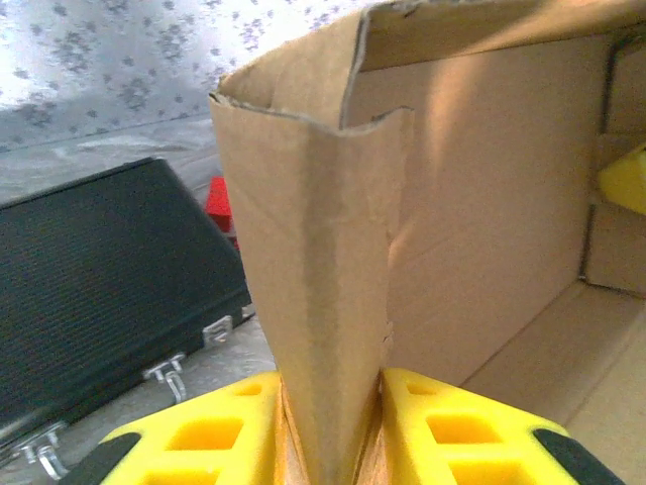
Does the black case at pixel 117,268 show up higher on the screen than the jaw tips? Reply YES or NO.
YES.
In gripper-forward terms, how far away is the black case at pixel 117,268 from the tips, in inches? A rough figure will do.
Looking down the gripper's axis, the fingertips are behind the black case at pixel 117,268 by 9 inches.
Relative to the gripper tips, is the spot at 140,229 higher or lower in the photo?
The spot at 140,229 is higher in the photo.
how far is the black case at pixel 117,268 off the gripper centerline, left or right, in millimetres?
The lateral offset of the black case at pixel 117,268 from the gripper fingertips is 185 millimetres to the left.
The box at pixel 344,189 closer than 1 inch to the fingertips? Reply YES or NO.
NO.
